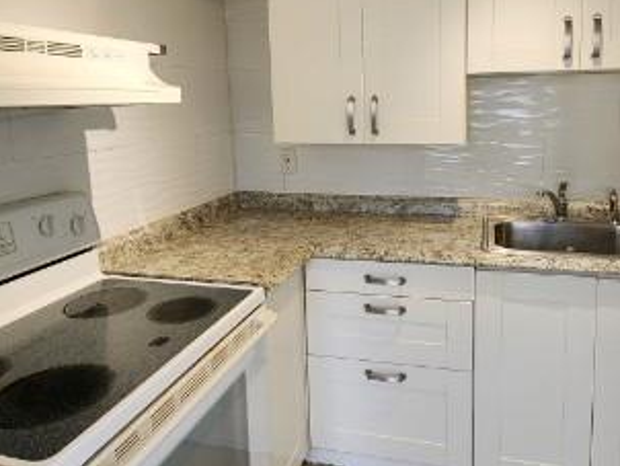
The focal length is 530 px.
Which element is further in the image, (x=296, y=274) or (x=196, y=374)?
(x=296, y=274)

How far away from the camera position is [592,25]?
1.64 meters

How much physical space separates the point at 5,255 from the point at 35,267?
0.11m

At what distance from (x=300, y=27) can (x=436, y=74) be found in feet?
1.84

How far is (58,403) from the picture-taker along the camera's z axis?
42.4 inches

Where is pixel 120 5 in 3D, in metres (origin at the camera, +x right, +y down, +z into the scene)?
(-0.64, -0.79, 1.79)

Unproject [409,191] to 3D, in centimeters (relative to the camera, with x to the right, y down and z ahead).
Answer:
(46, -20, 232)

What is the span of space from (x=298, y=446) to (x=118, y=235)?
1002 millimetres

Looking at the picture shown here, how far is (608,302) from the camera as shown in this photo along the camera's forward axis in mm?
1604

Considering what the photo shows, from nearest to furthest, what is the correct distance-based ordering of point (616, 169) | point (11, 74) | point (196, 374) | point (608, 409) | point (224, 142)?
point (11, 74)
point (196, 374)
point (608, 409)
point (616, 169)
point (224, 142)

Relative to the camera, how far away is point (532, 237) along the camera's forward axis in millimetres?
2101

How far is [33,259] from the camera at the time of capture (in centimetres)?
149

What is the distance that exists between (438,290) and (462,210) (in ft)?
1.90

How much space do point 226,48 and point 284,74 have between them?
0.55 meters

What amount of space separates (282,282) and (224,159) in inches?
40.4

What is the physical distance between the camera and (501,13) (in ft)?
5.70

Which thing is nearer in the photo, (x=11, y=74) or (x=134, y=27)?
(x=11, y=74)

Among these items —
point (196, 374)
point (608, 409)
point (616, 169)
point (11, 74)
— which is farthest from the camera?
point (616, 169)

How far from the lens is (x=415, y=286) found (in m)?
1.82

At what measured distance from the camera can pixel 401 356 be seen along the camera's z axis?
191 cm

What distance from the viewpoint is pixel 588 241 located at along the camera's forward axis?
2053 millimetres

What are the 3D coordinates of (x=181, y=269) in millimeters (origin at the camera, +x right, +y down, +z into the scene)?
(-400, 105, 1747)

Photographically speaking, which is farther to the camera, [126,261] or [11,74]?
[126,261]
